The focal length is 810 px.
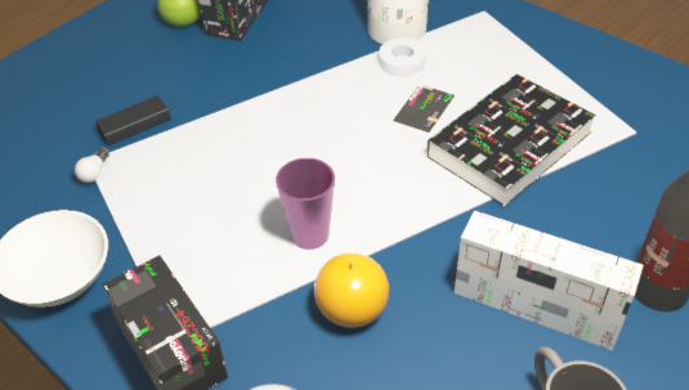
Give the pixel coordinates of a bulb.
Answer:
[92, 166]

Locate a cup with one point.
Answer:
(307, 211)

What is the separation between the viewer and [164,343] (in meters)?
0.775

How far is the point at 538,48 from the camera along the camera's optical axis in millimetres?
1193

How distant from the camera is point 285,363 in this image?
0.842 metres

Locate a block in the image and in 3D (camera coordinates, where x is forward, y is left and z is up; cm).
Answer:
(133, 120), at (107.5, 28.5, 10.1)

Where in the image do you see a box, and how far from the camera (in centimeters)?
(166, 332), 78.3 centimeters

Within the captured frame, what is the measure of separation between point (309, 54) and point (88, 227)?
44.0 cm

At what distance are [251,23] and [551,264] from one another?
0.659 meters

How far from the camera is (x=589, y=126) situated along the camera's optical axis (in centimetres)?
105.1

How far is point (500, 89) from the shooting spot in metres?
1.080

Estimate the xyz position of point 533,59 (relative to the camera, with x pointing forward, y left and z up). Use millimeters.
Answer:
(1171, -270, 193)

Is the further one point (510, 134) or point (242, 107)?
point (242, 107)

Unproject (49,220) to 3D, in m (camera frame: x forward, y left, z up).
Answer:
(0.936, 0.348, -0.031)

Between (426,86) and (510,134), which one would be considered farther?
(426,86)

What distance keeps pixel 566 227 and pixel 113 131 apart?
586 mm

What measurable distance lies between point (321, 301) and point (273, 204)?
0.193 m

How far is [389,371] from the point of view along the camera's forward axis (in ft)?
2.739

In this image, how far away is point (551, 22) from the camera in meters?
1.235

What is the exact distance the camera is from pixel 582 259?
80.7cm
